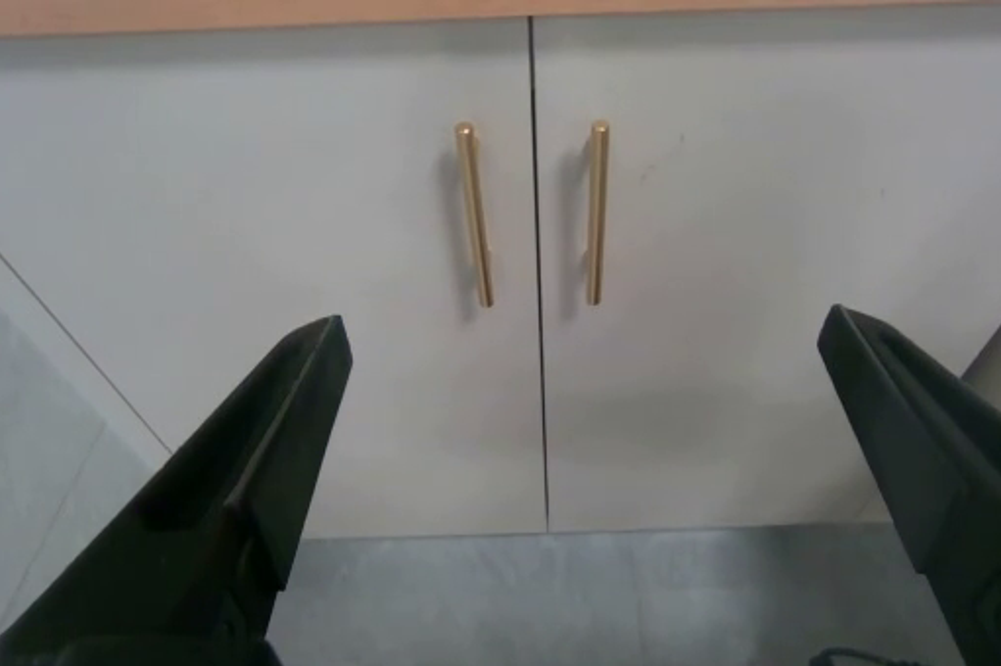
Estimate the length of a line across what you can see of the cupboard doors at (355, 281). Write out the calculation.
Actual size ≈ 37.0 cm
Opposite edges: (37, 294), (530, 275)
Apparent size = sqrt((530 - 37)^2 + (294 - 275)^2) = 493 px
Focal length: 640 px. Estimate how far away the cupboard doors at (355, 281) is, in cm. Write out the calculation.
Depth = focal length * actual size / apparent size = 640 * 37.0 / 493 = 48.0 cm
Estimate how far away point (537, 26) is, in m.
0.336
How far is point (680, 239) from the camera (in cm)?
45.3
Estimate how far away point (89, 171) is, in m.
0.392
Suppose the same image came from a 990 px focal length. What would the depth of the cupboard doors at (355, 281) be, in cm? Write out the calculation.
Depth = focal length * actual size / apparent size = 990 * 37.0 / 493 = 74.3 cm
